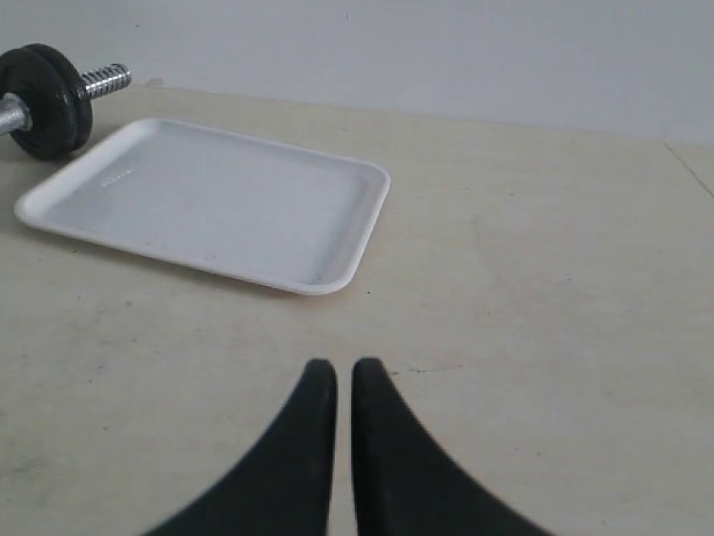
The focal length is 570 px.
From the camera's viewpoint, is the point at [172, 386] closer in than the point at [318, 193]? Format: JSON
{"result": true}

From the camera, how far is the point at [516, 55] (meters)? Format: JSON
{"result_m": 0.612}

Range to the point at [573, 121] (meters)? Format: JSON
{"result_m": 0.659}

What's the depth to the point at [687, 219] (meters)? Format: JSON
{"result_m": 0.533}

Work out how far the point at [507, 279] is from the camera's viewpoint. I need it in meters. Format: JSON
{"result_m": 0.433}

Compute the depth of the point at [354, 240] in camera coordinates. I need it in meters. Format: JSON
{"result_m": 0.449}

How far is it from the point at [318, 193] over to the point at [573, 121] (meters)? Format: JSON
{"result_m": 0.341}

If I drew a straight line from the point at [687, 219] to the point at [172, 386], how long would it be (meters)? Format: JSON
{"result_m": 0.471}

